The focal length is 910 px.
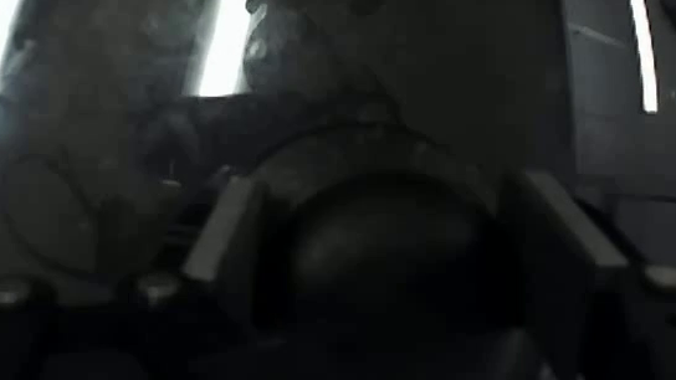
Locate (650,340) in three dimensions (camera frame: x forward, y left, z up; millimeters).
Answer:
(110, -35, -17)

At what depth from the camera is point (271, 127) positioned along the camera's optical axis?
0.729 ft

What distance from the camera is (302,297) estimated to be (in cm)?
15.8

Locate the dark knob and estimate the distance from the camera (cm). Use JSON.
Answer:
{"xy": [388, 258], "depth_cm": 15.9}

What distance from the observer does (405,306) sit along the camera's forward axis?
0.160 m

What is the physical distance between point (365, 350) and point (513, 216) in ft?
0.115

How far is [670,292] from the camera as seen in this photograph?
12.6 cm

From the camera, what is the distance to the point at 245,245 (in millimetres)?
150

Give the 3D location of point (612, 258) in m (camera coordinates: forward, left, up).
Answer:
(0.137, -0.038, -0.010)

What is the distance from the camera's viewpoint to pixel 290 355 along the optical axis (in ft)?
0.330

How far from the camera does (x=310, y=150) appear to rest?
0.579ft

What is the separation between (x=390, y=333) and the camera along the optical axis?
0.160m

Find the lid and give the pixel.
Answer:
(431, 35)
